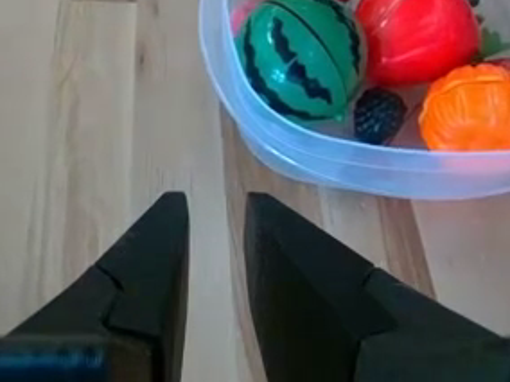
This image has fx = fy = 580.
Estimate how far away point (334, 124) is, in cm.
27.6
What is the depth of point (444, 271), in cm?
25.3
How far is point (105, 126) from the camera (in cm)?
28.6
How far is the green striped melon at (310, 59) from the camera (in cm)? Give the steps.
Real size: about 4.8 cm
Edges: (241, 59), (360, 59)
Apparent size = 360 - 241 = 119 px
Distance = focal length * real size / apparent size = 580 * 4.8 / 119 = 23.4 cm
